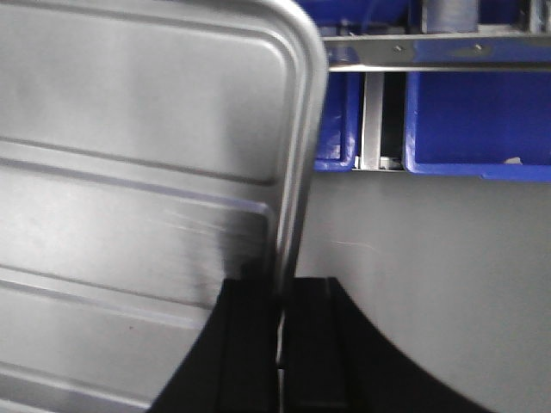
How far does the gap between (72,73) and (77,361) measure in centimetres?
9.8

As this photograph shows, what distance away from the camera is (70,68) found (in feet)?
0.38

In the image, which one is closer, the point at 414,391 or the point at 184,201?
the point at 414,391

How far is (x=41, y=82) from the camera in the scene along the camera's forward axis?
11.8 centimetres

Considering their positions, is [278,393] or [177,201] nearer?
[278,393]

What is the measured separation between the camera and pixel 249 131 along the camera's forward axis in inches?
4.53

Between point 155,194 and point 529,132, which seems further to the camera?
point 529,132

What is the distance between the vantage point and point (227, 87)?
0.373 ft

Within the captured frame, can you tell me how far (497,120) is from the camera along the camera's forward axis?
2.567ft

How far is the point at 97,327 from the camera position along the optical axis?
0.464 feet

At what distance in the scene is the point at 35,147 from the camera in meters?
0.12

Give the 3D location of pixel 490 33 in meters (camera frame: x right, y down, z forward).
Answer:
(0.130, -0.096, 0.260)

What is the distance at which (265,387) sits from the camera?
2.78 inches

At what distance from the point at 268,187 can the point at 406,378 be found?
62 mm

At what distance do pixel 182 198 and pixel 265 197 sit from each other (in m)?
0.02

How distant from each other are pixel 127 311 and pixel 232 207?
0.168 feet

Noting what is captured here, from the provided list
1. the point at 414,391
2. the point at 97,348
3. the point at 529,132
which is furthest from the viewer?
the point at 529,132

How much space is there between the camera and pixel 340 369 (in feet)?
0.26

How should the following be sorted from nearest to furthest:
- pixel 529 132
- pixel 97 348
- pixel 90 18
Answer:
pixel 90 18 → pixel 97 348 → pixel 529 132

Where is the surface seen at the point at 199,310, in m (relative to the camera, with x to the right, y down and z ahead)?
(-0.023, 0.036, 0.132)

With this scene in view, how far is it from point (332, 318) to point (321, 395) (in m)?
0.02

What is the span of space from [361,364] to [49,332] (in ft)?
0.39

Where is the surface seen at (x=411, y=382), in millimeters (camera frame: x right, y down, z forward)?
(22, 30, 69)
